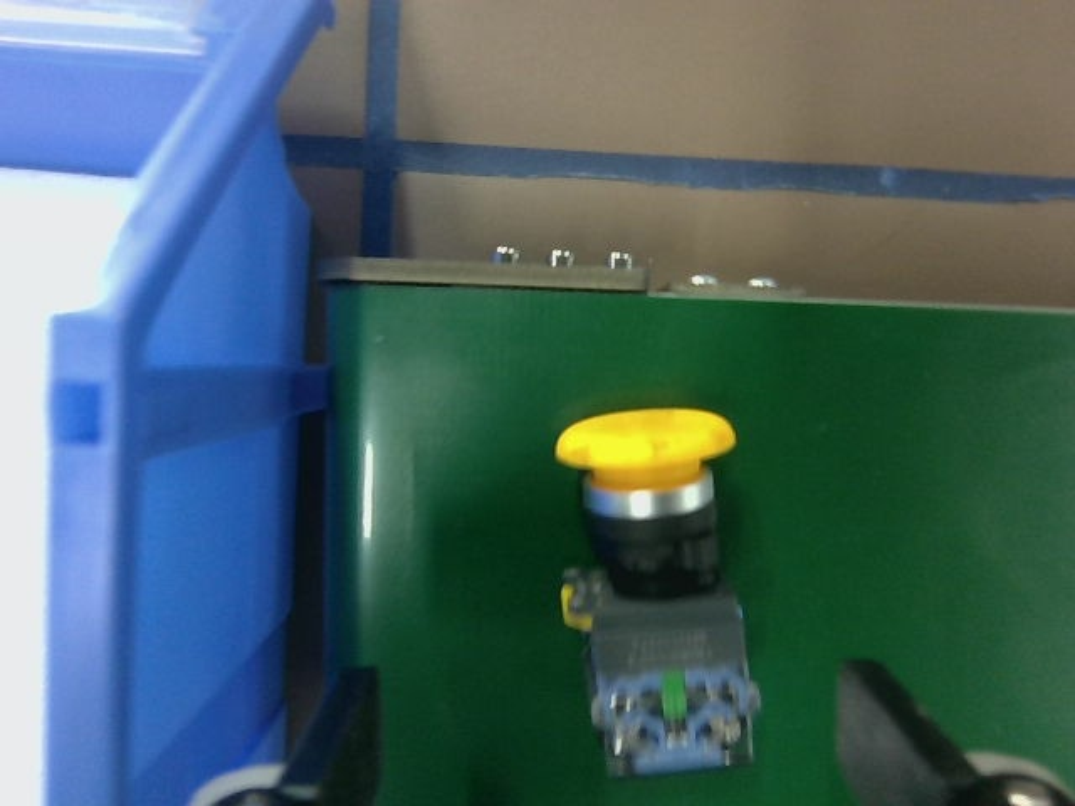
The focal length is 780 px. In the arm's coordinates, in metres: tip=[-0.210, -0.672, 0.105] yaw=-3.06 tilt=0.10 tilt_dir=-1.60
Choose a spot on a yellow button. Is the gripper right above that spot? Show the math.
Yellow button: pixel (644, 449)
Spot straight below the gripper: (595, 651)
Error right in the image ≈ 0.012 m
Error up in the image ≈ 0.046 m
Image right, in the arm's axes = (cos(yaw), sin(yaw)) = (cos(-3.06), sin(-3.06)) = (-0.997, -0.082)
Image up, in the arm's axes = (-sin(yaw), cos(yaw)) = (0.082, -0.997)
Move = error right × image right + error up × image up = 0.012 × (-0.997, -0.082) + 0.046 × (0.082, -0.997) = (-0.008, -0.047) m
New position = tip + move = (-0.210, -0.672) + (-0.008, -0.047) = (-0.218, -0.719) m
Distance to move = √((-0.008)² + (-0.047)²) = 0.048 m
Lined up (within 0.02 m)? 0.048 ≥ 0.02, so no
